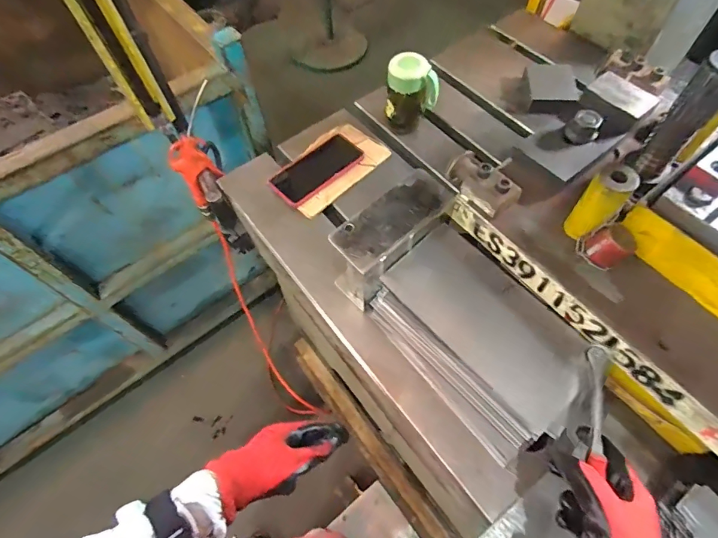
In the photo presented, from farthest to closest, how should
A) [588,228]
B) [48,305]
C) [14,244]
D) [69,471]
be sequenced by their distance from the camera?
[69,471] > [48,305] > [14,244] > [588,228]

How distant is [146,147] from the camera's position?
923mm

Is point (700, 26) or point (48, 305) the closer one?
point (700, 26)

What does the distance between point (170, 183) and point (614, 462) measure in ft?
3.397

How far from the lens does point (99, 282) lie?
110.3cm

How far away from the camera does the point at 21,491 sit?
1.512m

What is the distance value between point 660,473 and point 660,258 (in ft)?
0.864

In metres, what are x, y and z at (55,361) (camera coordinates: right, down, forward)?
(-0.892, 0.273, 1.248)

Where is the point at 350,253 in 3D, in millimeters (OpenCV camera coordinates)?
(-10, -19, 517)

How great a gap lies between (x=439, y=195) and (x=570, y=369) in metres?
0.269

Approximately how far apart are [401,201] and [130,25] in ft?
1.496

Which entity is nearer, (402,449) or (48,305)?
(48,305)

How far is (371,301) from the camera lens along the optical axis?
0.597m

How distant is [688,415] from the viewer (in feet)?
1.445

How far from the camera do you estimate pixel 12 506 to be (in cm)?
149.1

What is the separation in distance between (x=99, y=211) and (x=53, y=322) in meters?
0.333

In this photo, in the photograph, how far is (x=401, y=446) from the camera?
1241 mm

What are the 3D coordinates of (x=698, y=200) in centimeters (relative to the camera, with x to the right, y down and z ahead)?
(34.6, -7.0, 43.3)

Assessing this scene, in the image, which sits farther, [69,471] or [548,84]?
[69,471]

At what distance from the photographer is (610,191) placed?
443 millimetres

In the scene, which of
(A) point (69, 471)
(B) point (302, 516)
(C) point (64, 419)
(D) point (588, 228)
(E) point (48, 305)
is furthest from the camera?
(A) point (69, 471)

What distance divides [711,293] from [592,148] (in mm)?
223

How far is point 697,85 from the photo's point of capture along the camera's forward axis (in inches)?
16.38
